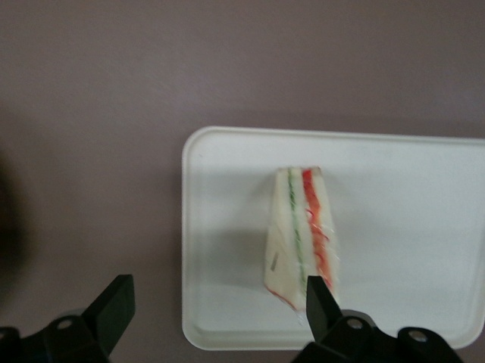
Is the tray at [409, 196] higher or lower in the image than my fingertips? In the image, the tray at [409, 196] appears higher than the fingertips.
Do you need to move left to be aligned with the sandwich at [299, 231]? no
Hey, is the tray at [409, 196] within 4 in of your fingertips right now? no
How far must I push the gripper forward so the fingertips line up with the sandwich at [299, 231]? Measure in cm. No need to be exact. Looks like 12 cm.
